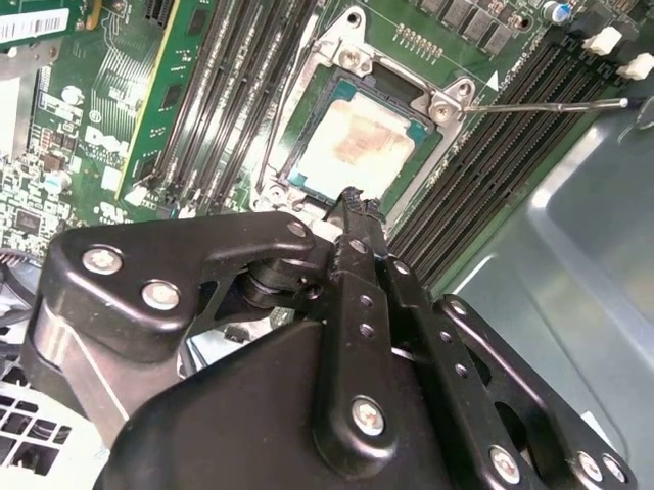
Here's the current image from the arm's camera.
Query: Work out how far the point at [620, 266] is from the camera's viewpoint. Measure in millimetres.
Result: Around 152 millimetres.
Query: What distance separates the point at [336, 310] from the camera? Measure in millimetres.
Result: Around 84 millimetres.
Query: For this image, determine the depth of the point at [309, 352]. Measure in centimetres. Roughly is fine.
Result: Around 8 centimetres.
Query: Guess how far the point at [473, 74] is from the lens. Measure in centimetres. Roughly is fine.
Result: Around 17 centimetres.
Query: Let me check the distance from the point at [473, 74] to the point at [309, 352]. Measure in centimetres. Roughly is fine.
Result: Around 15 centimetres.
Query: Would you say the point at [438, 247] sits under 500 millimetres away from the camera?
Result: Yes.
